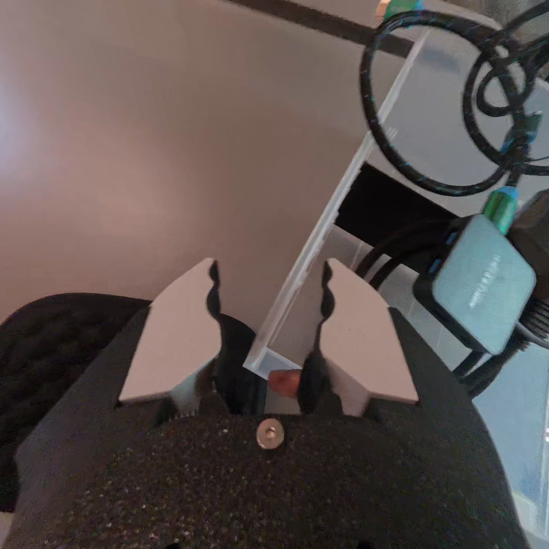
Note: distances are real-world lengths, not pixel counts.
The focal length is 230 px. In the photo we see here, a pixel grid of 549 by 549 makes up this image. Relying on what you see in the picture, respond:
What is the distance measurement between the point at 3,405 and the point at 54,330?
4.7 cm

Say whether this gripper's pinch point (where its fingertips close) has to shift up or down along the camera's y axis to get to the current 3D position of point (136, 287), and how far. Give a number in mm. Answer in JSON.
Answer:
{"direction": "down", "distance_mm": 19}

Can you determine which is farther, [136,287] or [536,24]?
[536,24]

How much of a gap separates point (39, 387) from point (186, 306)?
0.441 feet

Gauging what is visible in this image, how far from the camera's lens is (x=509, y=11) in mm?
1895

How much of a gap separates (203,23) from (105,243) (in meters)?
0.307

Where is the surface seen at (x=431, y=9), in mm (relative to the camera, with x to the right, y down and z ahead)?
(262, -443, 384)

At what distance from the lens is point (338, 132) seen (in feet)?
0.894

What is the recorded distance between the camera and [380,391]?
6.3 centimetres

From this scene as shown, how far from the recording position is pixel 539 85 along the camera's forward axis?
0.632ft

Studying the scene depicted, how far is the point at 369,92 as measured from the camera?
12.8 centimetres

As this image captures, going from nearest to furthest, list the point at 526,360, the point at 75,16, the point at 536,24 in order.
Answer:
the point at 526,360
the point at 75,16
the point at 536,24

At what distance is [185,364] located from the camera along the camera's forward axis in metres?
0.069

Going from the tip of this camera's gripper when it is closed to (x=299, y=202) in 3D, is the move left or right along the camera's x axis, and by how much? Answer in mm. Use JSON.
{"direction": "right", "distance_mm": 28}

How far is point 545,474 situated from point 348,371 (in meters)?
0.284

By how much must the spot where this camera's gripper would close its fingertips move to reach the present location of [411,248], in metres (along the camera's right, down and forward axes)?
(0.092, -0.009, 0.007)

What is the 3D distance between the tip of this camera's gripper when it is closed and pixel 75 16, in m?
0.373

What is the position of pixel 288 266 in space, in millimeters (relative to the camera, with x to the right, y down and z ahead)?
(13, -8, 214)

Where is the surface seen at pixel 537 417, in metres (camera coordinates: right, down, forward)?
(0.240, 0.130, 0.210)

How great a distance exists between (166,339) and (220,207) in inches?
6.60

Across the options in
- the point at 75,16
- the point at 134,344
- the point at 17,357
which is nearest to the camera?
the point at 134,344

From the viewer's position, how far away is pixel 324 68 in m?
0.301

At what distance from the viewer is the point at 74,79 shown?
0.233 m

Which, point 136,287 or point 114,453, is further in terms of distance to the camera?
point 136,287

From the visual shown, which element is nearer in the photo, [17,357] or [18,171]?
[17,357]

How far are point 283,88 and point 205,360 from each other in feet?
1.074

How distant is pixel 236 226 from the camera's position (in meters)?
0.217
